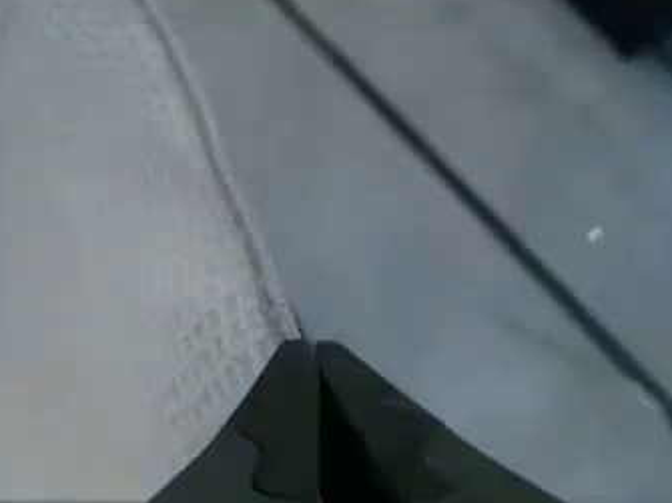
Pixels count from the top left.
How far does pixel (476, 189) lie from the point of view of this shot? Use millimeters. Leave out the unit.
2063
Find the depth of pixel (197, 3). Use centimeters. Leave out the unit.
204.0
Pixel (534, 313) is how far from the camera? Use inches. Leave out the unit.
74.3
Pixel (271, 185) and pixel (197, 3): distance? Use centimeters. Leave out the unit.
70.2
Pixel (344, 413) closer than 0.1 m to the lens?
yes
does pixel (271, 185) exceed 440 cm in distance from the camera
no
